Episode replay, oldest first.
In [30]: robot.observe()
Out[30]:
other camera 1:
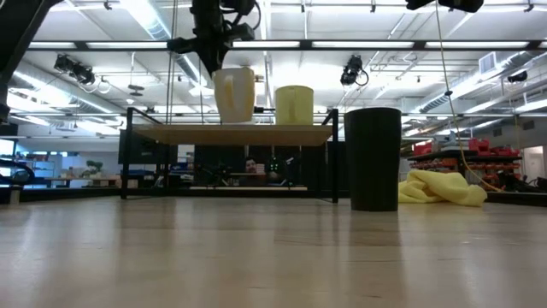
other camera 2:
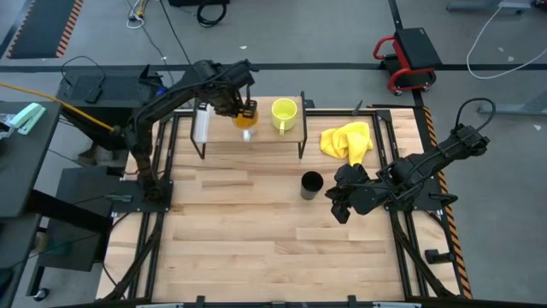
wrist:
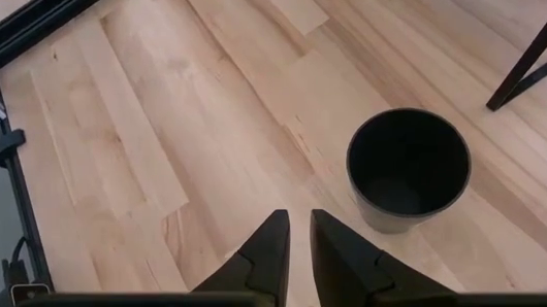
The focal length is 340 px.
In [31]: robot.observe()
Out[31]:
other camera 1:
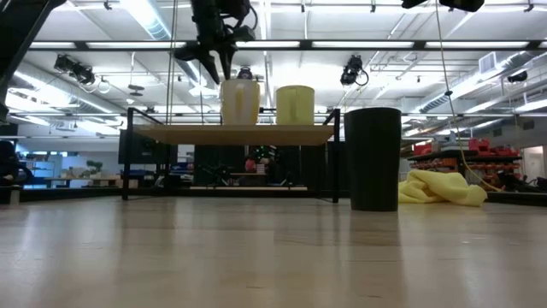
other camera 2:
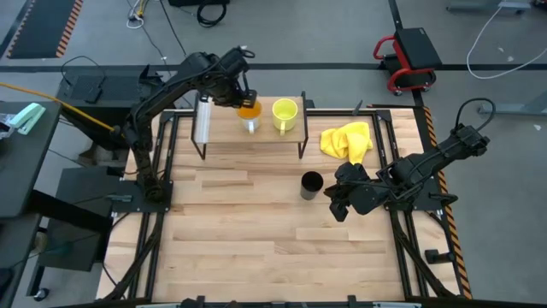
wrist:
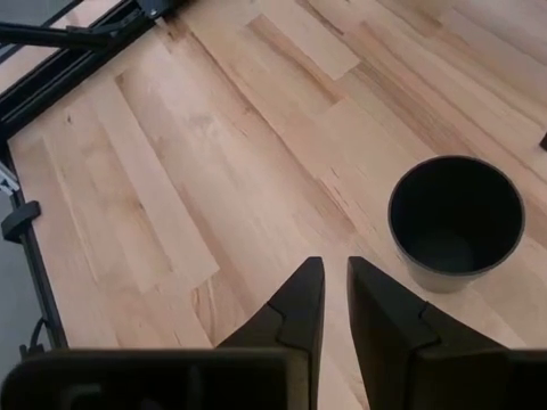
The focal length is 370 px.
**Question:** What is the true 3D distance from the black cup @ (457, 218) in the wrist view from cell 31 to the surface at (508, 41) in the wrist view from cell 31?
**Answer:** Roughly 23.2 centimetres

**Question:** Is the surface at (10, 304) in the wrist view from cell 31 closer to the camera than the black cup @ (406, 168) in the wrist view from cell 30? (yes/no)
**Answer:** No

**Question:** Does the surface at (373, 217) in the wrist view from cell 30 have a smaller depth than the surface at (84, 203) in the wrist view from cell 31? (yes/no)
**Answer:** Yes

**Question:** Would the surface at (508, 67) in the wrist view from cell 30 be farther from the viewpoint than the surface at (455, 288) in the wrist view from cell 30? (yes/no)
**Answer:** Yes

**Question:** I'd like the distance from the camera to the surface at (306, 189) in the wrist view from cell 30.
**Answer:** Roughly 36.3 centimetres

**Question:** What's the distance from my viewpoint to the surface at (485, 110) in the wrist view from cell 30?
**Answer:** Roughly 35.1 centimetres

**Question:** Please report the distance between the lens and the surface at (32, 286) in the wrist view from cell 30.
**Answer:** Roughly 35.5 centimetres

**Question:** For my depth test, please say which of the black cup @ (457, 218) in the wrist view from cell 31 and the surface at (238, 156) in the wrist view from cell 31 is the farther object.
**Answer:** The surface at (238, 156) in the wrist view from cell 31

